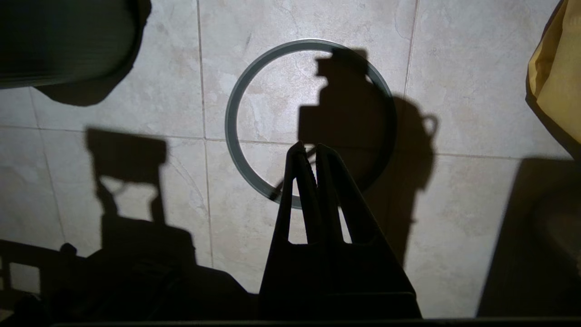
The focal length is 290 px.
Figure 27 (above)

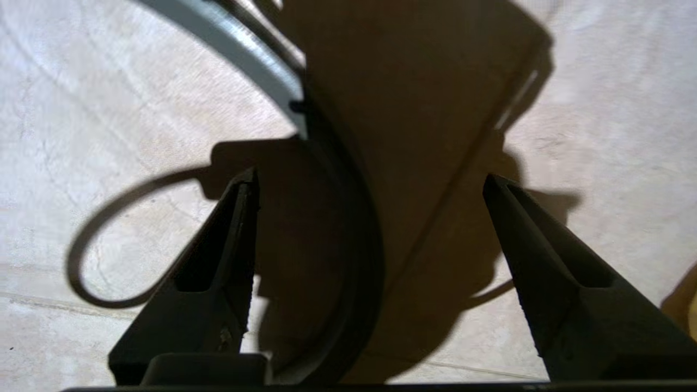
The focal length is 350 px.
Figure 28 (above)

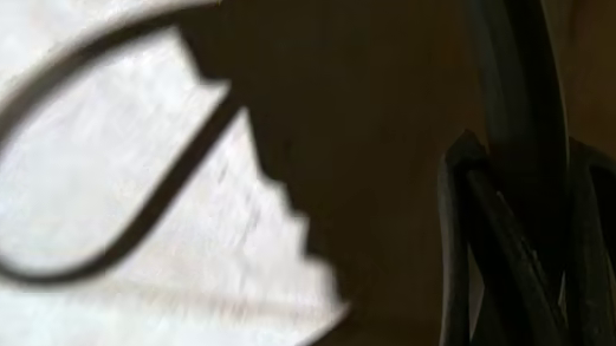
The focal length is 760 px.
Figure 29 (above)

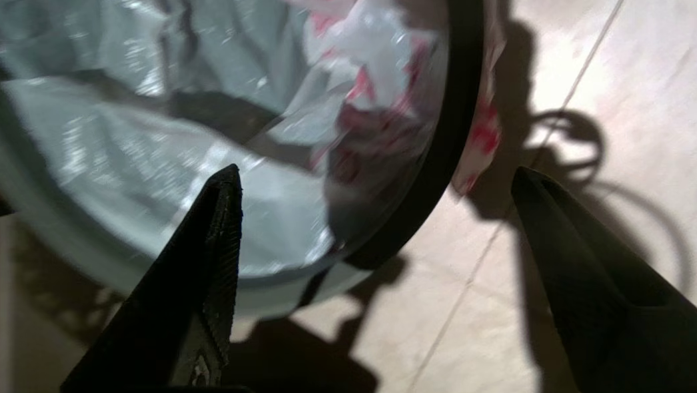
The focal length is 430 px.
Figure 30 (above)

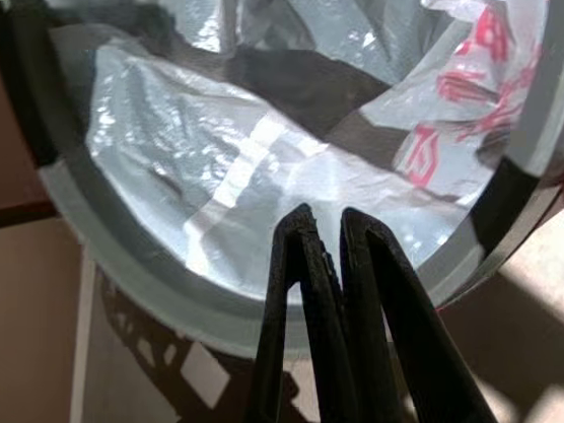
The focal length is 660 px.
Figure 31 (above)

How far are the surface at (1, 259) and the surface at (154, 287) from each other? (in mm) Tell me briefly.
Looks like 707 millimeters.
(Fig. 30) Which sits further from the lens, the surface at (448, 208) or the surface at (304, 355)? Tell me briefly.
The surface at (304, 355) sits farther back.
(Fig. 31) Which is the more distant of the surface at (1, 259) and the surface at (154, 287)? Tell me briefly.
The surface at (1, 259) is more distant.
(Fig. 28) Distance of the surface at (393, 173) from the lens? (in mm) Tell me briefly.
145 millimeters or so.
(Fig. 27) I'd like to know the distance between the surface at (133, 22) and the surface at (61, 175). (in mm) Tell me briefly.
About 316 millimeters apart.
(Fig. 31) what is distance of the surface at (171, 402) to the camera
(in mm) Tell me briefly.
853 millimeters.
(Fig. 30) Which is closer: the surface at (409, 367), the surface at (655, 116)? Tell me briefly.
It's the surface at (655, 116).
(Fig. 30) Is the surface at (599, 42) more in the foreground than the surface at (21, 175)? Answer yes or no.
no
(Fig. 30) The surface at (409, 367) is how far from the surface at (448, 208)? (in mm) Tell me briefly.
They're about 215 millimeters apart.
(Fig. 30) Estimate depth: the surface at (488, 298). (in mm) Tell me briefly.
Roughly 478 millimeters.
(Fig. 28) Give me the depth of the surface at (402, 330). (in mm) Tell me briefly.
It's about 199 millimeters away.
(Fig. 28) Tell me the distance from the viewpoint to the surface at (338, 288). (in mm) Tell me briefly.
The camera is 174 millimeters from the surface at (338, 288).
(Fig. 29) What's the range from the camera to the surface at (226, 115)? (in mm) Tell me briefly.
Looks like 198 millimeters.
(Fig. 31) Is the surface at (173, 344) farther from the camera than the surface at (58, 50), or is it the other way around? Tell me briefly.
The surface at (173, 344).
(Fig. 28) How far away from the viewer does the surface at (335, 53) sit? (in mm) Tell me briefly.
About 118 millimeters.
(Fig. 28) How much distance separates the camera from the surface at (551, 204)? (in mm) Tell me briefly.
Close to 163 millimeters.
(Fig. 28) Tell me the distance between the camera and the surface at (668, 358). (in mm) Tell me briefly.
Roughly 60 millimeters from the viewpoint.
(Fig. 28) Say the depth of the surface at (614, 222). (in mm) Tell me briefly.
I'd say 174 millimeters.
